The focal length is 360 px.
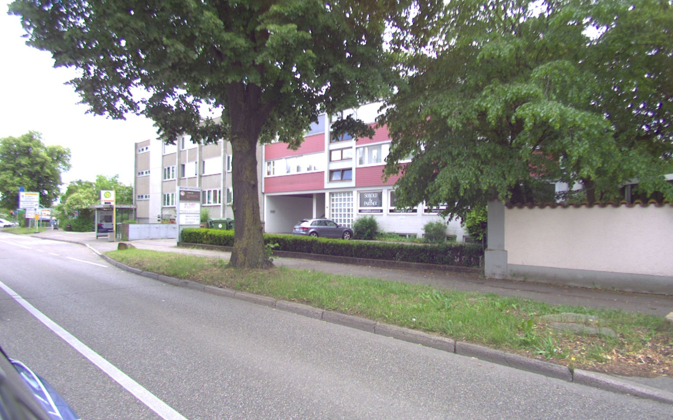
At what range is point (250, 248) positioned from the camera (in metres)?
8.71

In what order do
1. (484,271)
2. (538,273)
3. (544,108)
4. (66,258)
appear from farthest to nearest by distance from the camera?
(66,258), (484,271), (538,273), (544,108)

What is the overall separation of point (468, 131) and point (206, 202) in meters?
34.8

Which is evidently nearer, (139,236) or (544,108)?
(544,108)

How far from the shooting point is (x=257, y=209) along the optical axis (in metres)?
9.10

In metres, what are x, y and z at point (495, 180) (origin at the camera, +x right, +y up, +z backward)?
(3.27, 0.58, -7.50)

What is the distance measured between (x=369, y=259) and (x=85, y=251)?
16504 millimetres

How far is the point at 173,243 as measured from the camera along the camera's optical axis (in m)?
23.1

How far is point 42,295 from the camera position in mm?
7261

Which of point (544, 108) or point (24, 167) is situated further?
point (24, 167)

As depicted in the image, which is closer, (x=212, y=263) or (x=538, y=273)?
(x=538, y=273)

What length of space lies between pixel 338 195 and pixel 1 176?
175 feet

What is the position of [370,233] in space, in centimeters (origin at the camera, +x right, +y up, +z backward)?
(239, -157, -2537)

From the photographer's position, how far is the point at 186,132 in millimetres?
10575

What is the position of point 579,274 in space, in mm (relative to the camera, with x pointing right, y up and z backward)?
(5115, -1314, -7717)

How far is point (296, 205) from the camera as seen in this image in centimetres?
3691

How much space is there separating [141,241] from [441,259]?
72.6ft

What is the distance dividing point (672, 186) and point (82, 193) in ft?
190

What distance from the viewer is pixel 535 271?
27.1 ft

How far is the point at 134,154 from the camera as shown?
169 feet

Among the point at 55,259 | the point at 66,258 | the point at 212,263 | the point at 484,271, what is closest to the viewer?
the point at 484,271

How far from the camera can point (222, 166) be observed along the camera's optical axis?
36482 mm

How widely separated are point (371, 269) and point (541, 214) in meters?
4.66
